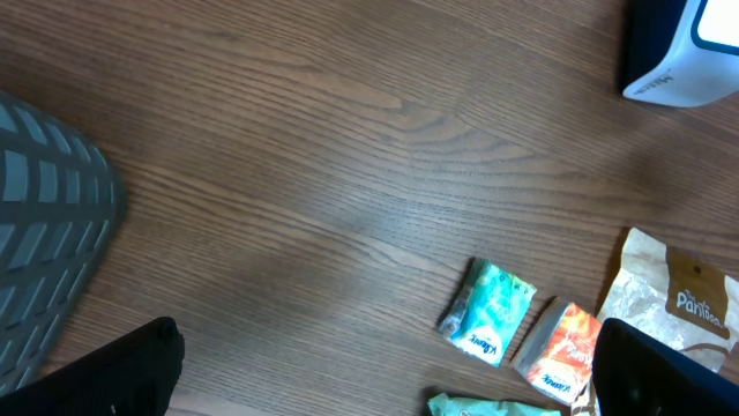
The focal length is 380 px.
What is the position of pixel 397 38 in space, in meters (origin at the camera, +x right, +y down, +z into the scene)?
(0.023, -0.149, 0.329)

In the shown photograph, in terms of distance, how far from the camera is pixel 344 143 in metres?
0.319

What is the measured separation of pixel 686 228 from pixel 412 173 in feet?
0.909

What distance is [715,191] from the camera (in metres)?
0.367

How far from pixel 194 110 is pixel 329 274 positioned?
0.570 ft

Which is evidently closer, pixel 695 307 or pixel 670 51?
pixel 670 51

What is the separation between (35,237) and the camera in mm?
179

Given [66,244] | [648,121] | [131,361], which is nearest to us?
[131,361]

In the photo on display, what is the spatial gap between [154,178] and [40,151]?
122 mm

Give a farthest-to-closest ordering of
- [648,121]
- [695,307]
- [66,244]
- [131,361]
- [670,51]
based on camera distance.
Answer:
[648,121]
[695,307]
[670,51]
[66,244]
[131,361]

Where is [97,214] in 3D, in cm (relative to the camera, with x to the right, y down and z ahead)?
(-17.6, 0.4, 23.8)

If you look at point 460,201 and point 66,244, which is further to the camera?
point 460,201

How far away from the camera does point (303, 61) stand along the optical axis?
0.317 m

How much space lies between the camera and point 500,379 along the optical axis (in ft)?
1.083

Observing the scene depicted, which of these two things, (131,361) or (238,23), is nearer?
(131,361)

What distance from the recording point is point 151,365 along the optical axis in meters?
0.080

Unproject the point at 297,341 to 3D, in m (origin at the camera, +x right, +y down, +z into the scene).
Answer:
(-0.061, 0.109, 0.308)

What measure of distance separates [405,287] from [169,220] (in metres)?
0.201

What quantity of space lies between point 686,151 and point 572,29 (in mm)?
165

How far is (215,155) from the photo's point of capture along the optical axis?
30.5cm

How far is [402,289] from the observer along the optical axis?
12.65 inches

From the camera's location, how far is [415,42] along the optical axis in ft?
1.085

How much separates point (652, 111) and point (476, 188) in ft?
0.650
